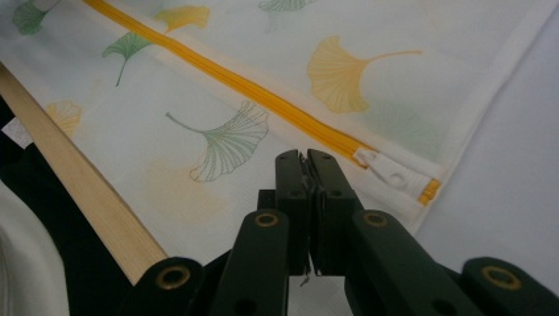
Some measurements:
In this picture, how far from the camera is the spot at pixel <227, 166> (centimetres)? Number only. 15.1
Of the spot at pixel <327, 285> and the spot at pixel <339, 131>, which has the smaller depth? spot at pixel <327, 285>
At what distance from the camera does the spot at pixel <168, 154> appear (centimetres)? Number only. 16.3
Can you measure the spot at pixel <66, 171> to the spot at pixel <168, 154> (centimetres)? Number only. 8.4
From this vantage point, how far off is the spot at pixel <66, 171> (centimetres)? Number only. 19.0
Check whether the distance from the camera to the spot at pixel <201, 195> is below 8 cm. no
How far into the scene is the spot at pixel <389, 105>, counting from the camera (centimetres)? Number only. 14.7
